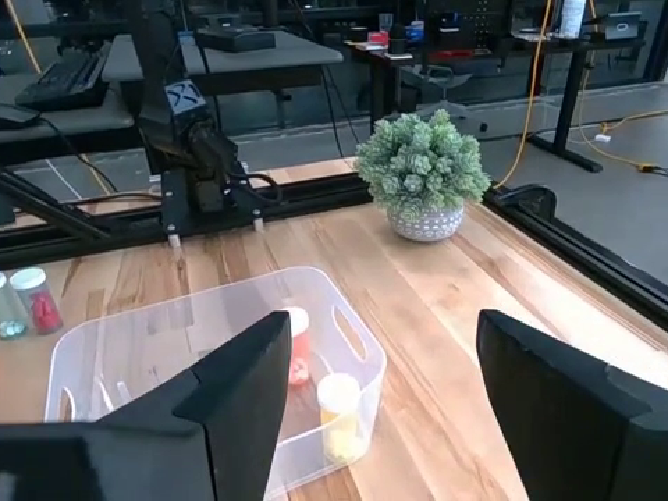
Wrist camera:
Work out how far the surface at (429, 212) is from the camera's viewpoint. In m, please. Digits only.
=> 0.486
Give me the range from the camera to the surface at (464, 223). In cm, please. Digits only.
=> 57.7
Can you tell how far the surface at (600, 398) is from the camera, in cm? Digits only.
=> 6.2
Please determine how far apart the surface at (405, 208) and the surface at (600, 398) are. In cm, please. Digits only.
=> 42.8
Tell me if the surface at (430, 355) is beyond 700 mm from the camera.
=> No.
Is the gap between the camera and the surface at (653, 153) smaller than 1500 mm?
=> No.
